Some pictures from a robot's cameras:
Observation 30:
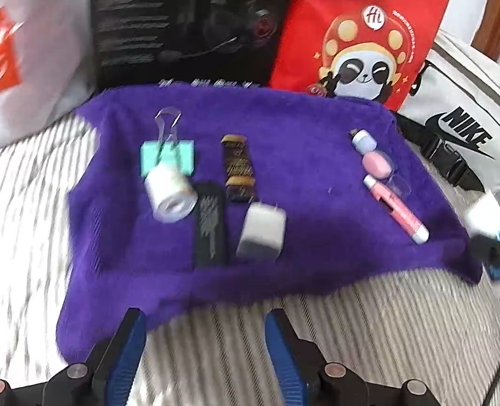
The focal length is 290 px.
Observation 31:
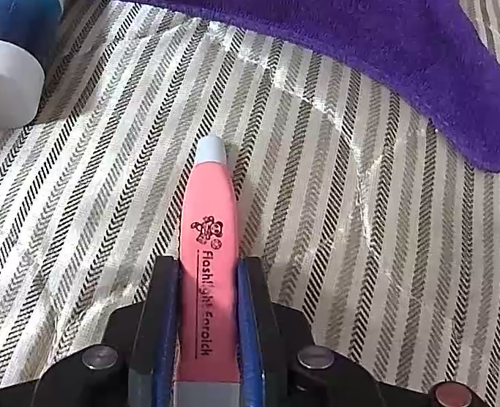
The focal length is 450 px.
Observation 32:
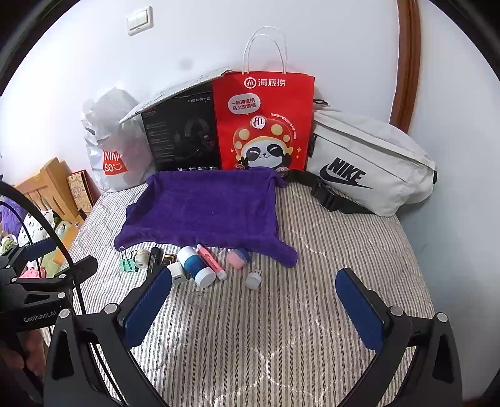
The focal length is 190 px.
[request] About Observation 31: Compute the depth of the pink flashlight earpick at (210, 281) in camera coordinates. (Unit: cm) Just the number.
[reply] 11.6
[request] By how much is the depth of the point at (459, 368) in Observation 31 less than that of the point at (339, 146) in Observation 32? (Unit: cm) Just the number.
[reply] 28.3
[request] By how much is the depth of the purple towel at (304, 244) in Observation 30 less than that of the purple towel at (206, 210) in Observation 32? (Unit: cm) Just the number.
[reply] 21.7
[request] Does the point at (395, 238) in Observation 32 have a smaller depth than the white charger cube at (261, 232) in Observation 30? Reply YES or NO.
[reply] NO
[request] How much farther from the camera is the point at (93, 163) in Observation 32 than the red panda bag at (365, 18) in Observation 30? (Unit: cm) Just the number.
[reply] 15.1
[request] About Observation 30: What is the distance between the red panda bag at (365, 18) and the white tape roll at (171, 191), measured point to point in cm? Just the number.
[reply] 31.3
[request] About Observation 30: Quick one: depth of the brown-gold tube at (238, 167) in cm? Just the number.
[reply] 24.1
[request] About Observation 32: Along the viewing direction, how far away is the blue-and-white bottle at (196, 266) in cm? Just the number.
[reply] 30.1
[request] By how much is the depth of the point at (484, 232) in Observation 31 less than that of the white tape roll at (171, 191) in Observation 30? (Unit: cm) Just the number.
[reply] 4.6
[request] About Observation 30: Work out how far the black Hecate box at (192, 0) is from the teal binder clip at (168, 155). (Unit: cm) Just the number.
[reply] 16.9
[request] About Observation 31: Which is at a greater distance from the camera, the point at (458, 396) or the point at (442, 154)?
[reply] point at (442, 154)
